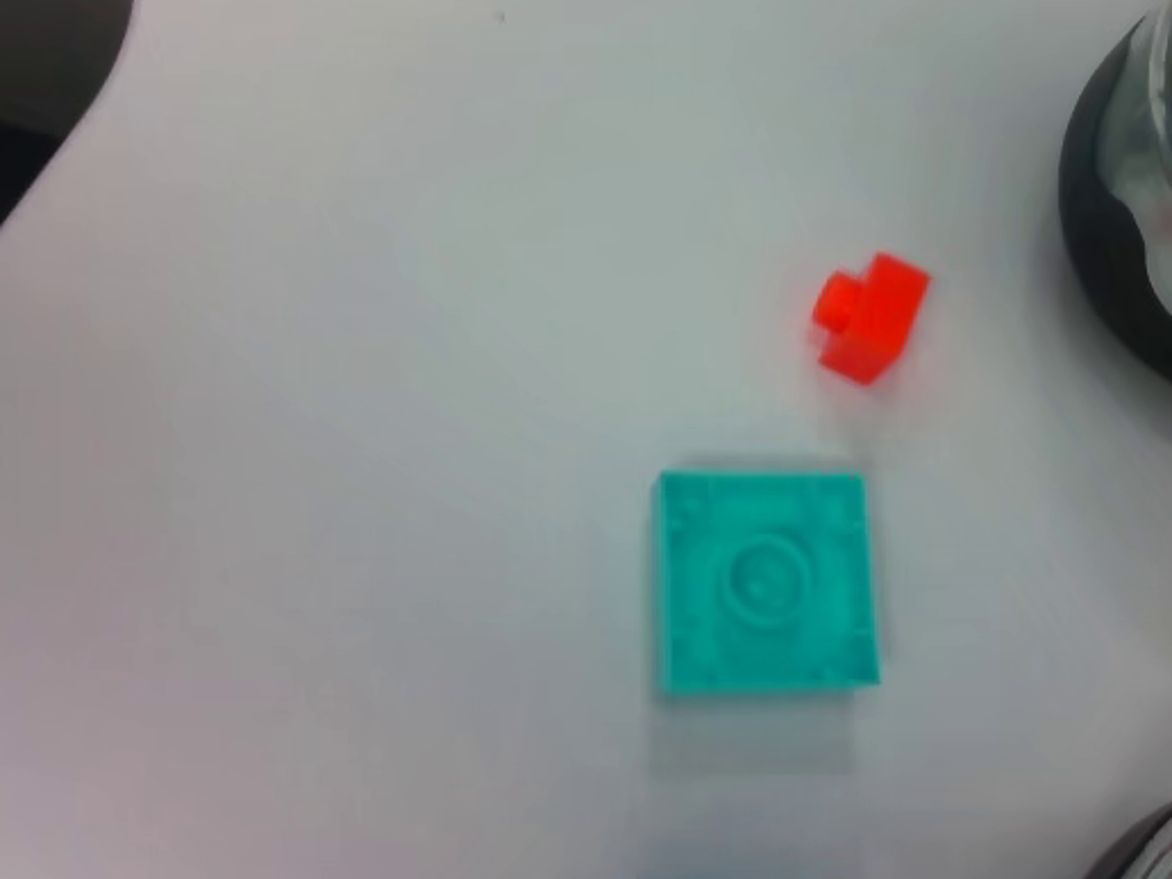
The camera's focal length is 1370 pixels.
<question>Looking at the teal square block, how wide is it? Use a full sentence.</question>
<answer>For the teal square block, the width is 0.034 m.</answer>
